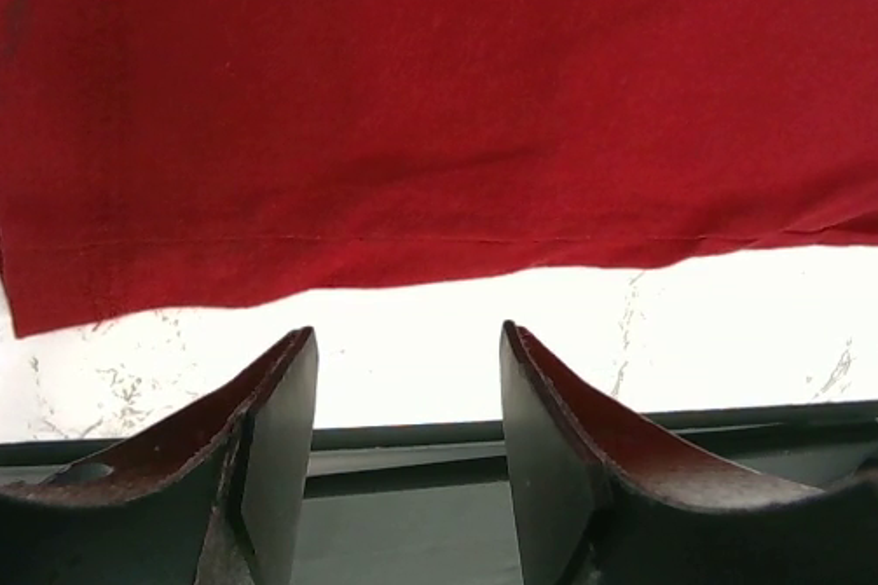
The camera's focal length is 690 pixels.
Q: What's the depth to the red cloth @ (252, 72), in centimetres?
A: 14.9 cm
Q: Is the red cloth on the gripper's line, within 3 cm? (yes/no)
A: No
